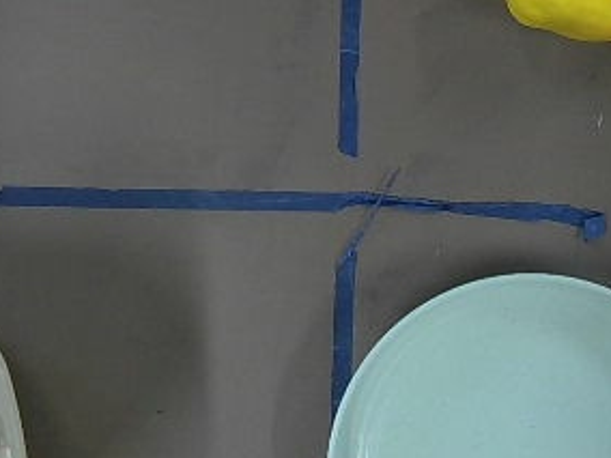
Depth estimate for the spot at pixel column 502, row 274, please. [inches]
The z-distance from the camera to the spot at pixel column 502, row 274 is 20.1 inches.

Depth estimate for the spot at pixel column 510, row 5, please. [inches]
The z-distance from the camera to the spot at pixel column 510, row 5 is 18.4 inches.

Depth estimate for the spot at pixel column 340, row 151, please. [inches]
The z-distance from the camera to the spot at pixel column 340, row 151 is 19.7 inches.

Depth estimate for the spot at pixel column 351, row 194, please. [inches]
The z-distance from the camera to the spot at pixel column 351, row 194 is 19.8 inches.

